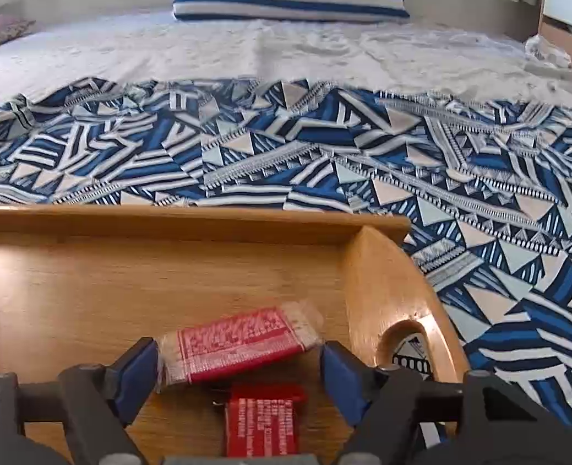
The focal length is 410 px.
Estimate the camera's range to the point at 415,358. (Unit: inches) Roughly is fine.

About 7 inches from the camera.

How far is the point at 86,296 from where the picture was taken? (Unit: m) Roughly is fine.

Approximately 0.20 metres.

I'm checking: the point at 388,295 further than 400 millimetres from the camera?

nope

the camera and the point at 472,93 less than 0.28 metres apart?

nope

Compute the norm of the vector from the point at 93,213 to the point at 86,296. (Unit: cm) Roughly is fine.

About 5 centimetres apart.

